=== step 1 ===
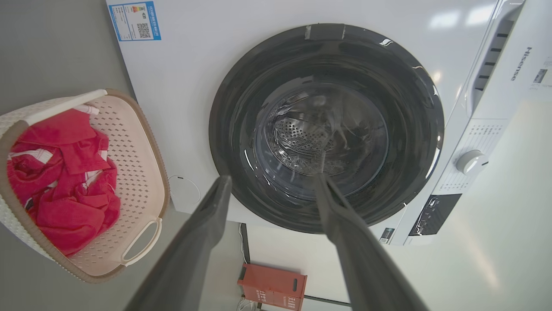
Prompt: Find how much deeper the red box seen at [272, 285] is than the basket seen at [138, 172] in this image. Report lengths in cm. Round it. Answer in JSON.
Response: {"result_cm": 122}

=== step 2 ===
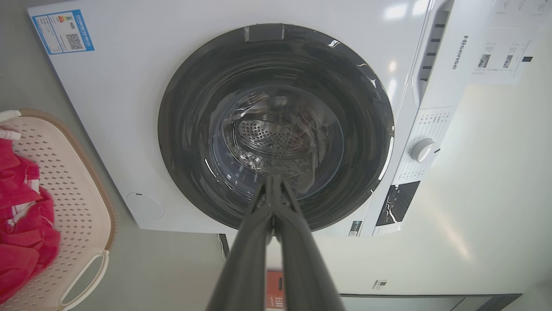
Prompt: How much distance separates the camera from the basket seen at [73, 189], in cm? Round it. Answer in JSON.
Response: {"result_cm": 41}

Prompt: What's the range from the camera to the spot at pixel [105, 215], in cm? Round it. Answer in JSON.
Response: {"result_cm": 44}

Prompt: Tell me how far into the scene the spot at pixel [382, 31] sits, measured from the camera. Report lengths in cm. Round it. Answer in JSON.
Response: {"result_cm": 37}

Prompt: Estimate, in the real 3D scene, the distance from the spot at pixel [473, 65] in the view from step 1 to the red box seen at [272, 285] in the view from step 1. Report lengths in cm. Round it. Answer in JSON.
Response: {"result_cm": 182}

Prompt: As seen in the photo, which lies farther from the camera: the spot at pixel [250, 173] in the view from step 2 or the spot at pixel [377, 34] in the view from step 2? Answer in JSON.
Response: {"result": "spot at pixel [250, 173] in the view from step 2"}

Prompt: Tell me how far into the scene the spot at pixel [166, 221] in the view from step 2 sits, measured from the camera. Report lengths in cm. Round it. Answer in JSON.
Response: {"result_cm": 67}

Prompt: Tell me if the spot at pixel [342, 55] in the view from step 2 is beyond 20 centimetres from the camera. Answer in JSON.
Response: {"result": true}

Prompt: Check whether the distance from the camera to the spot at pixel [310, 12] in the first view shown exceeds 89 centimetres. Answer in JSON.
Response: {"result": false}

